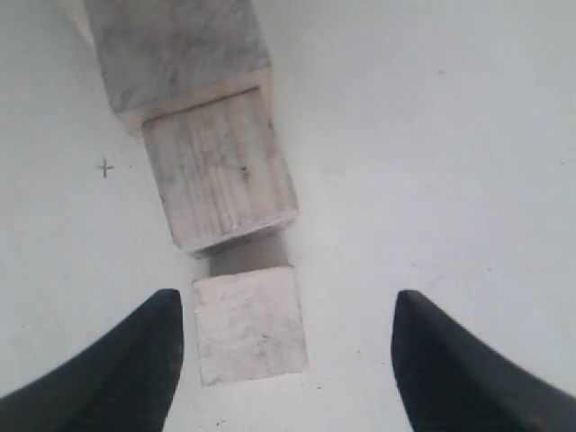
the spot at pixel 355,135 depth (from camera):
0.221 m
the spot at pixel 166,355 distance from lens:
0.104 m
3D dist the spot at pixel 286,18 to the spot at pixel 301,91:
0.042 m
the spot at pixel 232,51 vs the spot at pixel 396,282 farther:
the spot at pixel 396,282
